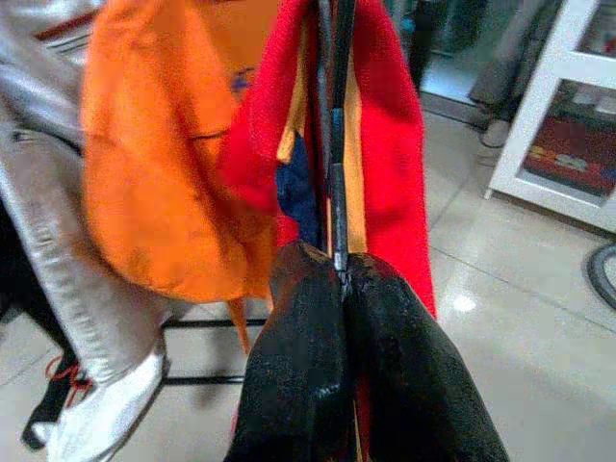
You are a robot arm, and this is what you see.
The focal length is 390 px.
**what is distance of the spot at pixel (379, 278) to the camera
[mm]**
75 mm.

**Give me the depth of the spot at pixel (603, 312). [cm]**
88.8 cm.

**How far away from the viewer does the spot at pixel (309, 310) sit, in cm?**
6.8 cm.

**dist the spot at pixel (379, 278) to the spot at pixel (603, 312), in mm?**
1068 mm.

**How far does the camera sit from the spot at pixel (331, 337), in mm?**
64 mm.

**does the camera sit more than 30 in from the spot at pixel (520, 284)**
Yes.

